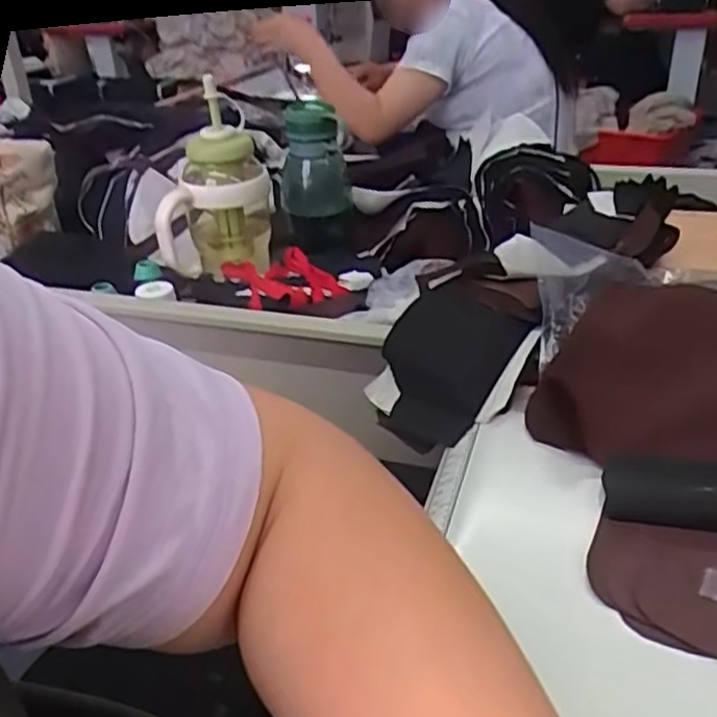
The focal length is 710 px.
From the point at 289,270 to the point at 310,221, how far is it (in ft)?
0.42

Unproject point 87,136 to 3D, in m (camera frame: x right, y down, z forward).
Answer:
(-0.450, -0.369, 1.175)

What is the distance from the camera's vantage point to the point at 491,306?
56.3 centimetres

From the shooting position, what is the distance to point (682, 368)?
491 mm

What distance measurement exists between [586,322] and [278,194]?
541 mm

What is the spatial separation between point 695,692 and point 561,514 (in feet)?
0.40

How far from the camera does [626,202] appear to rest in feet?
2.19

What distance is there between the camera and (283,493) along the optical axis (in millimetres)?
275

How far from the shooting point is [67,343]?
244 millimetres

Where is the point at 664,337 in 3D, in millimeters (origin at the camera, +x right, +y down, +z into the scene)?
(222, -16, 515)

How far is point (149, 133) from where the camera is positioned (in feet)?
3.80

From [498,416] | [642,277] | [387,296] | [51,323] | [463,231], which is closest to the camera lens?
[51,323]

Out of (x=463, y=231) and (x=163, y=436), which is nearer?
(x=163, y=436)

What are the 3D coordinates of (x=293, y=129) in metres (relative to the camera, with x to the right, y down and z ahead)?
(-0.080, -0.280, 0.869)

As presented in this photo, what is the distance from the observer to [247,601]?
0.26 m

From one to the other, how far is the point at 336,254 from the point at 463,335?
429 mm

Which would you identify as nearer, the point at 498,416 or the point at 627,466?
the point at 627,466

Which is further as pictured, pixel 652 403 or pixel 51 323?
pixel 652 403

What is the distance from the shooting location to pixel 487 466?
480mm

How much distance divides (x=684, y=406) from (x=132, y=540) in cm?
36.6

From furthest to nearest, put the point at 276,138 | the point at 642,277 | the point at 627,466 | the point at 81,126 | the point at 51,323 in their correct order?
the point at 81,126, the point at 276,138, the point at 642,277, the point at 627,466, the point at 51,323

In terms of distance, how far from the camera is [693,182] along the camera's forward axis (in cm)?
95.4

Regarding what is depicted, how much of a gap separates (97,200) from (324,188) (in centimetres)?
31.6
